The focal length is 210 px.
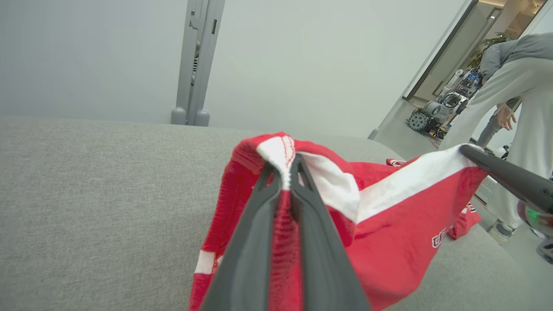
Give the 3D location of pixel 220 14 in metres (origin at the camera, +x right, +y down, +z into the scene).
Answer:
(-0.142, -0.338, 0.524)

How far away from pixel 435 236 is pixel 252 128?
2.225 feet

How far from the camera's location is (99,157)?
240 millimetres

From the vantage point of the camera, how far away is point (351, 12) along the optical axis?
26.43 inches

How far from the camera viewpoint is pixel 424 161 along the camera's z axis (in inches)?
8.10

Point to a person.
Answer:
(510, 112)

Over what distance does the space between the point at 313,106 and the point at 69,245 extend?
2.645 ft

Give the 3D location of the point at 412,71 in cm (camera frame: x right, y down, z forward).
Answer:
(65.1, -37.3, 99.7)

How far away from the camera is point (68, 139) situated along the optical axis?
24.6 cm

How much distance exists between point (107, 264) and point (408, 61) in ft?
3.855

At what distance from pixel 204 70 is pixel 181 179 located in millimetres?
438

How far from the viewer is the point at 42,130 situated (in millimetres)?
245

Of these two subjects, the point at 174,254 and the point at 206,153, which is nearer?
the point at 174,254

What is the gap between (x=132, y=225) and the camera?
191 mm

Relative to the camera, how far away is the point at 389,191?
19.1 cm

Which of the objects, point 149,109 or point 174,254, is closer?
point 174,254

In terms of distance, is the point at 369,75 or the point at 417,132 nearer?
the point at 369,75

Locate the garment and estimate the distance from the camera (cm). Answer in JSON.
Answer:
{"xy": [388, 224], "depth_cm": 18.1}

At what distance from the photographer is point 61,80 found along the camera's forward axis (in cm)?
46.9
